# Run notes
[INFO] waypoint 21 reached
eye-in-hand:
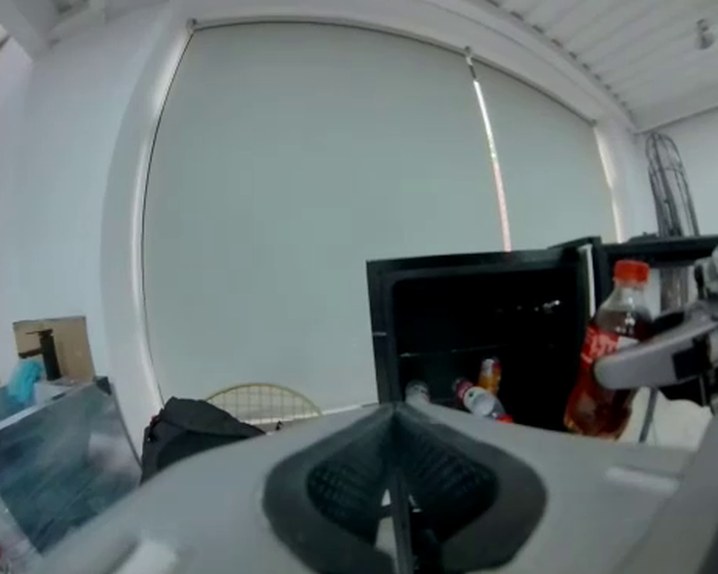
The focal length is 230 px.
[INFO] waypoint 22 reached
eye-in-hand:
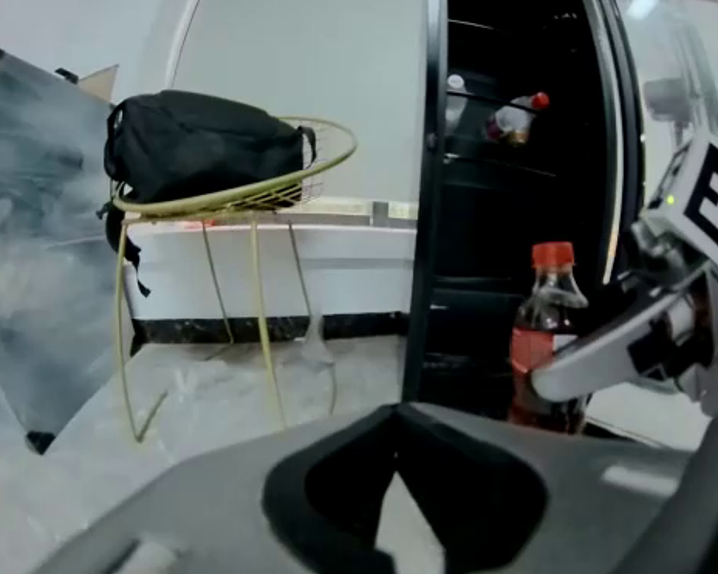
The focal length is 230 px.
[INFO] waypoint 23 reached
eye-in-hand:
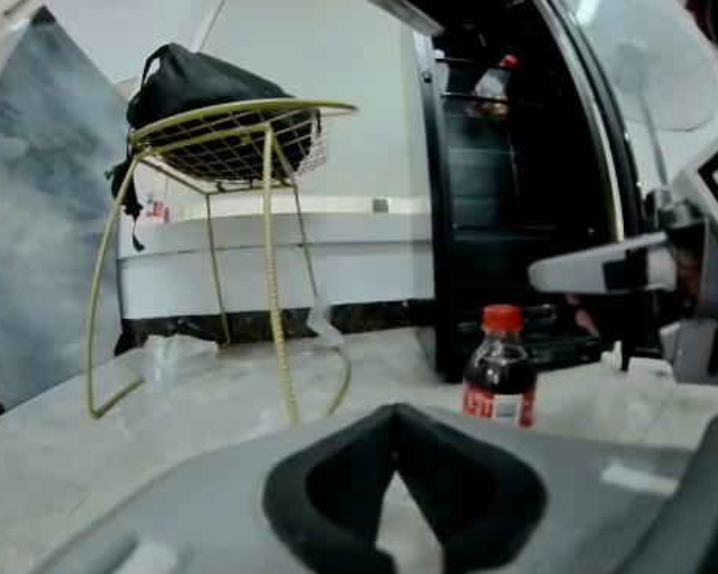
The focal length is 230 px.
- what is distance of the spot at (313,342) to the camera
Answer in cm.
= 63.6
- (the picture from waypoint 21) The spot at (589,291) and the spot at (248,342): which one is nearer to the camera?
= spot at (589,291)
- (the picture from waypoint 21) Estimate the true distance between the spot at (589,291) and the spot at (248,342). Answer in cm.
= 102.7
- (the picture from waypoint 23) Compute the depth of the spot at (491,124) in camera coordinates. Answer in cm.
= 56.2
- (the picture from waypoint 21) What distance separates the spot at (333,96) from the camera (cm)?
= 91.9
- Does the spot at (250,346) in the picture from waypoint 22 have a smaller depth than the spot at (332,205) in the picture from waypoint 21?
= yes
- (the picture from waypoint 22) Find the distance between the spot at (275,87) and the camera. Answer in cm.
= 72.9
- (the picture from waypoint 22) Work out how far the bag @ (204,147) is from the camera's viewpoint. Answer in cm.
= 27.9
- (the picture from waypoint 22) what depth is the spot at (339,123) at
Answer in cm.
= 80.9
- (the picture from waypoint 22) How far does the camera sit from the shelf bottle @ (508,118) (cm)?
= 40.1
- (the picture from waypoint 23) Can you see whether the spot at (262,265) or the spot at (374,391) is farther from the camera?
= spot at (262,265)
